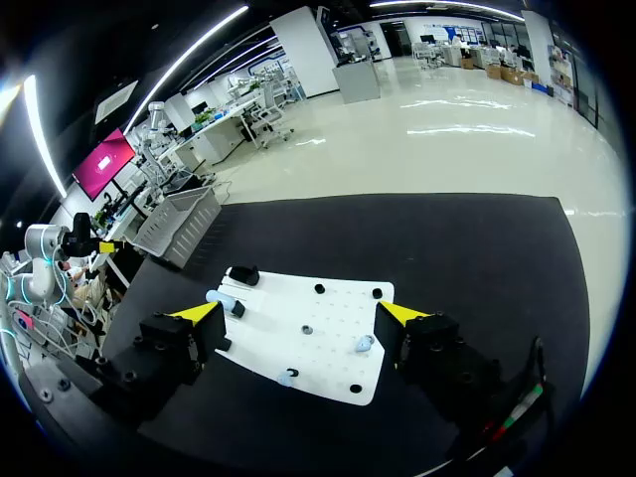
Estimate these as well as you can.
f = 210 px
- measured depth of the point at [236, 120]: 136.7 inches
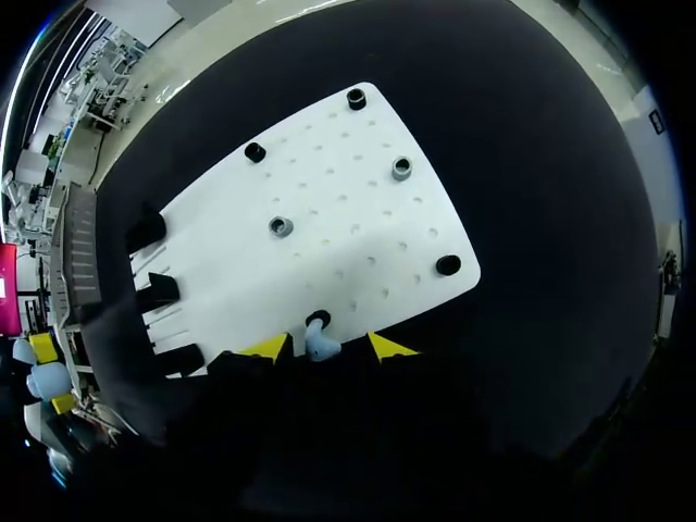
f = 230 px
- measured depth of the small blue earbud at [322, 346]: 4.0 inches
